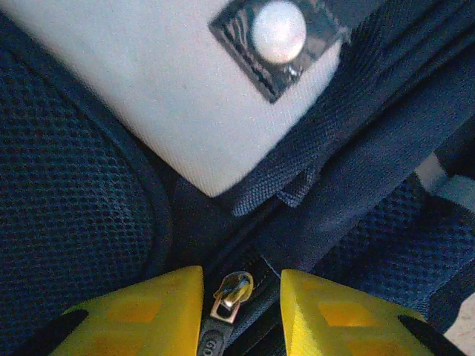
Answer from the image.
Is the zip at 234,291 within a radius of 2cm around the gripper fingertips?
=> yes
